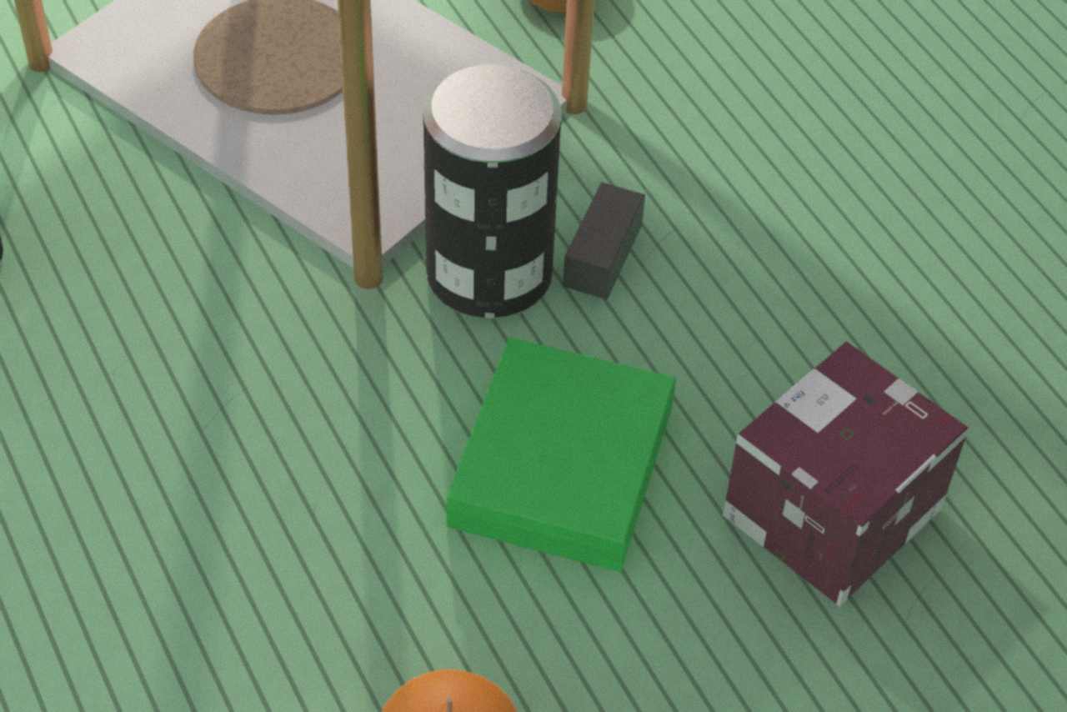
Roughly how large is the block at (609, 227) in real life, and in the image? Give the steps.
Real size ≈ 6.2 cm
Edges: (579, 291), (627, 189)
Size in pixels = √((627 − 579)² + (291 − 189)²) = 113 px
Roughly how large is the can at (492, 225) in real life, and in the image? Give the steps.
Real size ≈ 13.2 cm
Edges: (492, 64), (492, 318)
Size in pixels = 318 − 64 = 254 px
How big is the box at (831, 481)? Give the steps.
Real size ≈ 10.0 cm
Edges: (774, 554), (907, 384)
Size in pixels = √((907 − 774)² + (554 − 384)²) = 216 px
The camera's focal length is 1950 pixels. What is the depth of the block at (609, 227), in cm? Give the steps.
Distance = focal length × real size ÷ size in pixels = 1950 × 6.2 ÷ 113 = 107.0 cm
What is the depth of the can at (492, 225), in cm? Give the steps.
Distance = focal length × real size ÷ size in pixels = 1950 × 13.2 ÷ 254 = 101.3 cm
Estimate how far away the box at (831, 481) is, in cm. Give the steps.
Distance = focal length × real size ÷ size in pixels = 1950 × 10.0 ÷ 216 = 90.3 cm
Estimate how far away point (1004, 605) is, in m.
0.90
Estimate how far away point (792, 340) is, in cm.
100.1
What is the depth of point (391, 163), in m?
1.06
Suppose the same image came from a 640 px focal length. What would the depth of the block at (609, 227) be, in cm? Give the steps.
Distance = focal length × real size ÷ size in pixels = 640 × 6.2 ÷ 113 = 35.1 cm
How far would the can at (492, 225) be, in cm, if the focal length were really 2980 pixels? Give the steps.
Distance = focal length × real size ÷ size in pixels = 2980 × 13.2 ÷ 254 = 154.9 cm
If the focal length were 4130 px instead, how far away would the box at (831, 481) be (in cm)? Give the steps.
Distance = focal length × real size ÷ size in pixels = 4130 × 10.0 ÷ 216 = 191.2 cm
